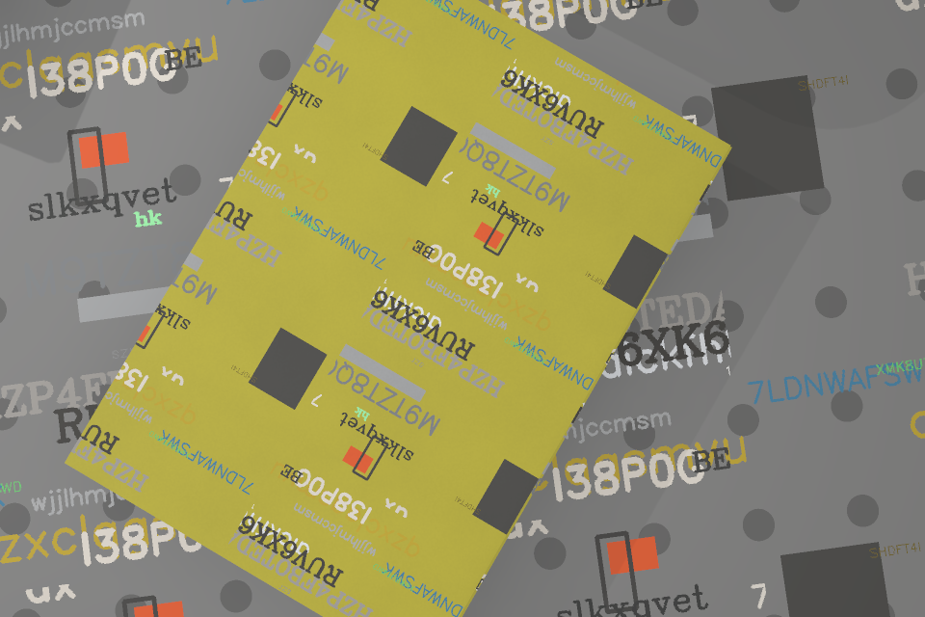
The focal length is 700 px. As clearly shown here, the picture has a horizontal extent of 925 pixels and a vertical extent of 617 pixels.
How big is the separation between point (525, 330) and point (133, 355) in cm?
13.1

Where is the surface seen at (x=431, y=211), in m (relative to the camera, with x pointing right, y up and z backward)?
(-0.010, 0.032, -0.234)

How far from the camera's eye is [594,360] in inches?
9.14

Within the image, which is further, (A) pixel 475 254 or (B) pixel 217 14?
(B) pixel 217 14

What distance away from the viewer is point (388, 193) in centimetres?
23.4

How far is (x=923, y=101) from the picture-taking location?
0.840 feet

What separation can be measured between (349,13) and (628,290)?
5.23 inches

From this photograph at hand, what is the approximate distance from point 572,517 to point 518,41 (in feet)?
0.548

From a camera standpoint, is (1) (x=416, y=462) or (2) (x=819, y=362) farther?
(2) (x=819, y=362)

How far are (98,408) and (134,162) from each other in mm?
90

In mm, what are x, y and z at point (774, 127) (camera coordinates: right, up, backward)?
(114, 66, -256)

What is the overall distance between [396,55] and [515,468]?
0.472 ft

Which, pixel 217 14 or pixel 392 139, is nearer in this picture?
pixel 392 139

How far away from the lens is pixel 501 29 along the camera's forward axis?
236 millimetres

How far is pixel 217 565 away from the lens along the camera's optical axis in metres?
0.250

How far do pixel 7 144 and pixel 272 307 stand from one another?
12.1 cm

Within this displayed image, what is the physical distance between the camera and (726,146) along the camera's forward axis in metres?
0.235

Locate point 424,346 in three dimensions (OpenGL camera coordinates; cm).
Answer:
(-1.3, -1.3, -23.2)

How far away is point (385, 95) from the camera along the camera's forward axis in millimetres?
235

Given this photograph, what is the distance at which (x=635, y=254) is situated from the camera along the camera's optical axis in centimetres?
23.3

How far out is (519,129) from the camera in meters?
0.235
